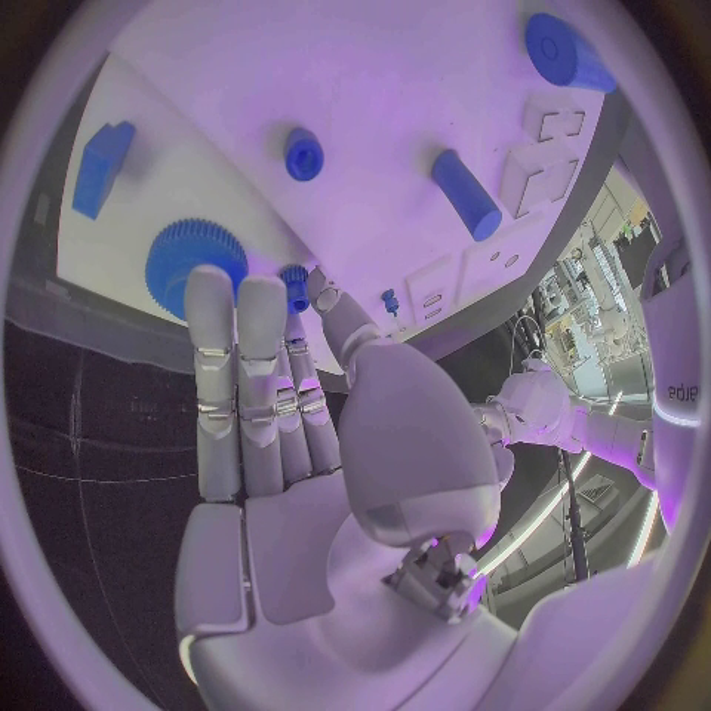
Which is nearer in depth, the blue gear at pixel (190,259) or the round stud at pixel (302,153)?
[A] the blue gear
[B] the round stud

[B]

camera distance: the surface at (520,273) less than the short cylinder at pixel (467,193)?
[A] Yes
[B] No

[B]

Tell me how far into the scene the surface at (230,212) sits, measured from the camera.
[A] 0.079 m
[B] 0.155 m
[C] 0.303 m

[A]

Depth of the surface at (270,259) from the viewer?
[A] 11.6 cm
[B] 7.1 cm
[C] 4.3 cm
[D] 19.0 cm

[A]

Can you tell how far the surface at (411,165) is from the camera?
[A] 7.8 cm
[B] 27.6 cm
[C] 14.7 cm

[A]

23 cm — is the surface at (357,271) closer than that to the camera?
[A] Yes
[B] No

[A]

